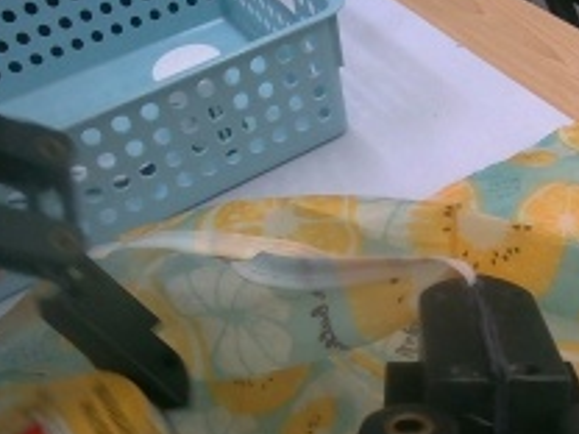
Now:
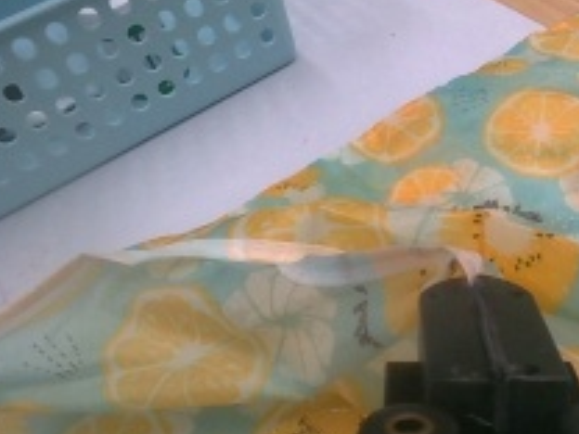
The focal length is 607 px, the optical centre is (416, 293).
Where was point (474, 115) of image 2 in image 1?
[508, 202]
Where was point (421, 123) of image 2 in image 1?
[460, 205]
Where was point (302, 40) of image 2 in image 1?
[352, 114]
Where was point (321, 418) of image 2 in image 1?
out of view
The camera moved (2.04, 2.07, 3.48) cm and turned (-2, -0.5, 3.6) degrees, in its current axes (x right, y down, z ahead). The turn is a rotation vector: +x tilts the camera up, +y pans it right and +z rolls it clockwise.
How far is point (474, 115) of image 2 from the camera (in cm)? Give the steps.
In image 1: (508, 202)
Lens distortion: small
Without the rotation = (508, 202) rotated by (2, 0.5, -3.6) degrees = (507, 174)
Shift in y = 174 - 115 = 59 px
Pixels from centre = 174 - 293 = -119 px
Depth = (focal length * move down - pixels from centre * move ahead) / shift = (607 * 2.07 - (-119) * 3.48) / 59 = (1256.49 - (-414.12)) / 59 = 1670.61 / 59 = 28.3 cm
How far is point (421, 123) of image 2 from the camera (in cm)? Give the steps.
In image 1: (460, 205)
Lens distortion: small
Without the rotation = (460, 205) rotated by (2, 0.5, -3.6) degrees = (459, 180)
Shift in y = 180 - 123 = 57 px
Pixels from centre = 180 - 293 = -113 px
Depth = (focal length * move down - pixels from centre * move ahead) / shift = (607 * 2.07 - (-113) * 3.48) / 57 = (1256.49 - (-393.24)) / 57 = 1649.73 / 57 = 28.9 cm
